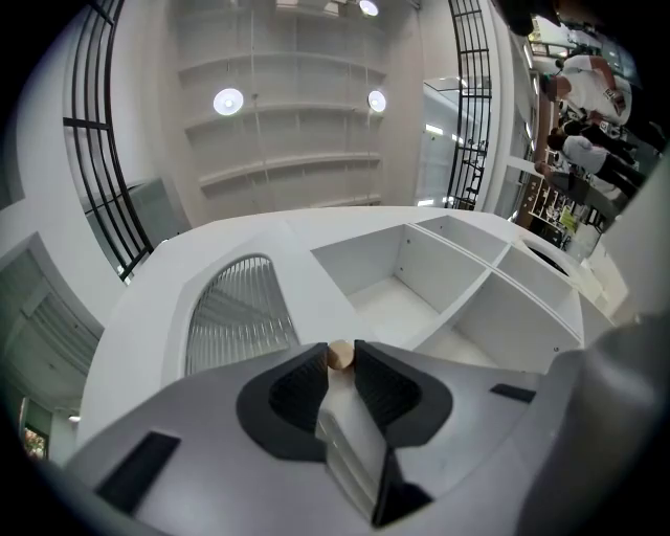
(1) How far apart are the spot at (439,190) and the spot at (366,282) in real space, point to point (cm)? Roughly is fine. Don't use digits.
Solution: six hundred seventy-one centimetres
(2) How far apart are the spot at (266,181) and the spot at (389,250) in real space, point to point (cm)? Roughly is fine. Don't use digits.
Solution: four hundred twenty-four centimetres
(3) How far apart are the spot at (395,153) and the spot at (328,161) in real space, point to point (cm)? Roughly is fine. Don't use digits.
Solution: two hundred twelve centimetres
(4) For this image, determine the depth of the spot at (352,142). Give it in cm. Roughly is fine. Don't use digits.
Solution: three hundred ninety-four centimetres
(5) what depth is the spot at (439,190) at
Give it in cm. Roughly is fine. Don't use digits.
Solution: five hundred eighteen centimetres
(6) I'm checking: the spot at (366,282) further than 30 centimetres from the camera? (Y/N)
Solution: Y
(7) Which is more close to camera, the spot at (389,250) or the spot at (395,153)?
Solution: the spot at (389,250)
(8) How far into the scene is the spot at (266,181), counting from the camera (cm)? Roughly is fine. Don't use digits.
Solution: three hundred sixty-one centimetres
